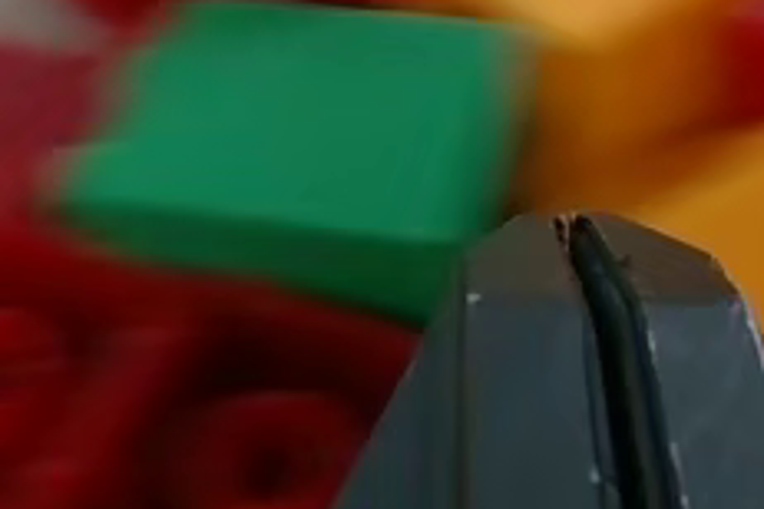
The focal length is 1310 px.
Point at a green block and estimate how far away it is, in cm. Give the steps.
Location: (319, 150)
Edge pixels: (116, 97), (503, 183)
Span in the image = sqrt((503 - 116)^2 + (183 - 97)^2) = 396 px
Physical span: about 4.1 cm
Depth = focal length * physical span / span in the image = 1310 * 4.1 / 396 = 13.6 cm
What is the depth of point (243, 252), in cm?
12.3
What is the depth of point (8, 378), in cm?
12.6
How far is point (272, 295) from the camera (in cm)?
12.3
